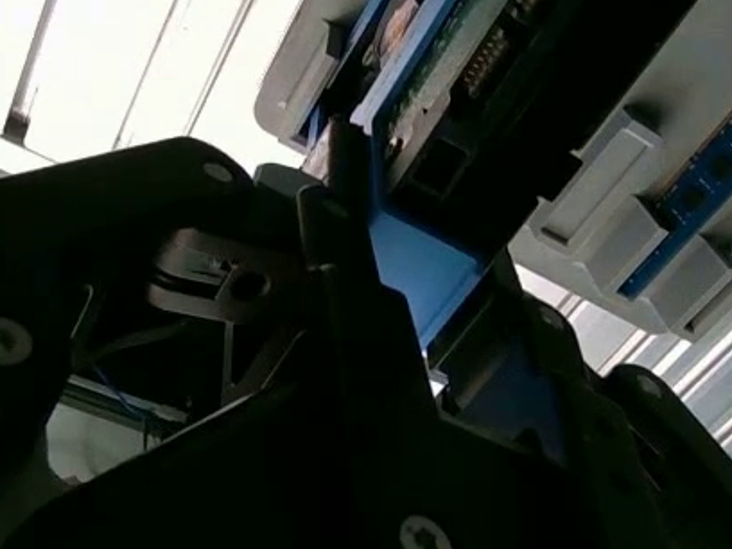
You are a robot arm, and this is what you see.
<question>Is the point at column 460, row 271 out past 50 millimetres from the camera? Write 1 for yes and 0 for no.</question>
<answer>1</answer>
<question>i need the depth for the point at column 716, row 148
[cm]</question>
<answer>26 centimetres.</answer>
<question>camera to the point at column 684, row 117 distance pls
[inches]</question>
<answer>10 inches.</answer>
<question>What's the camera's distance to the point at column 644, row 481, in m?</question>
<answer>0.08 metres.</answer>
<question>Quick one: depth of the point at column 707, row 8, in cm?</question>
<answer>24 centimetres.</answer>
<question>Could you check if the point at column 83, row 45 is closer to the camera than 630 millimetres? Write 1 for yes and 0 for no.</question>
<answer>1</answer>
